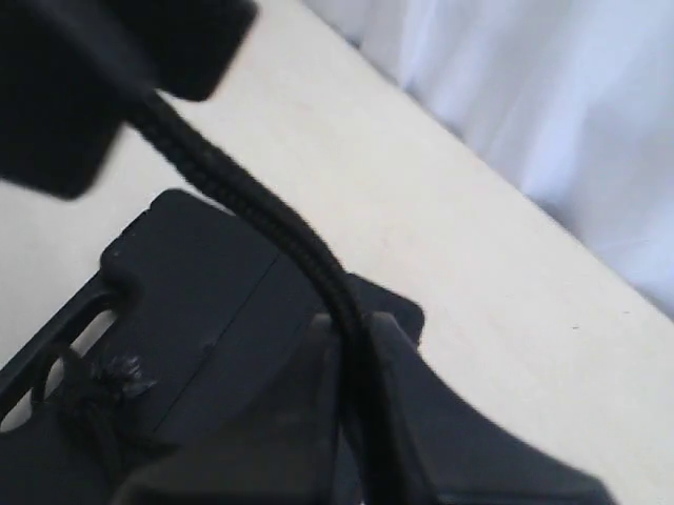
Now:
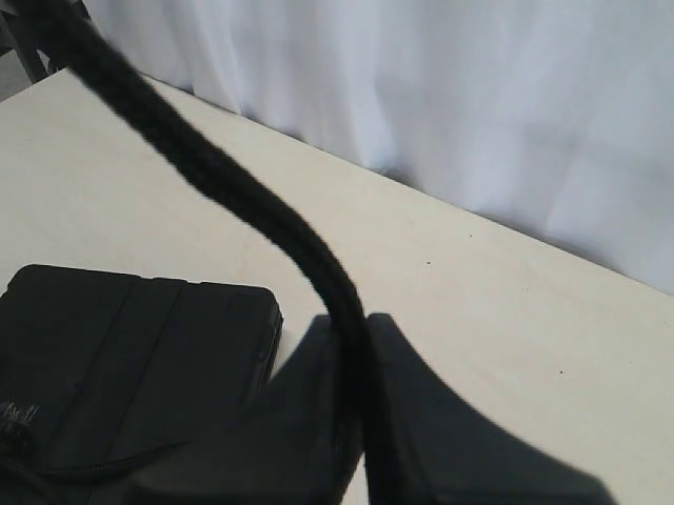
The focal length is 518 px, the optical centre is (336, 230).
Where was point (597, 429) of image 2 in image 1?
out of view
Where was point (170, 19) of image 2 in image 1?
out of view
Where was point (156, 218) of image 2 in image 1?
[294, 174]
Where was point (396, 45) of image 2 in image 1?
[640, 82]
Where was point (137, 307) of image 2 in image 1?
[281, 278]
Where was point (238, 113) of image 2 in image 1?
[401, 85]
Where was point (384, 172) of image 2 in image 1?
[543, 204]
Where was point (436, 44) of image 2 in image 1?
out of view
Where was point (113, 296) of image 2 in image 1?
[258, 256]
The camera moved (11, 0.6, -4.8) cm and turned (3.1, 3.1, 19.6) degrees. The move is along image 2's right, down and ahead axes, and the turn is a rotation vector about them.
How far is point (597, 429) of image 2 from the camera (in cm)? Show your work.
Same point in image 1: out of view, so can't triangulate
Depth by eye: about 38.8 cm
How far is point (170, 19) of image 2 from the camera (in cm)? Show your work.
Same point in image 1: out of view, so can't triangulate
Depth by eye: about 60.9 cm
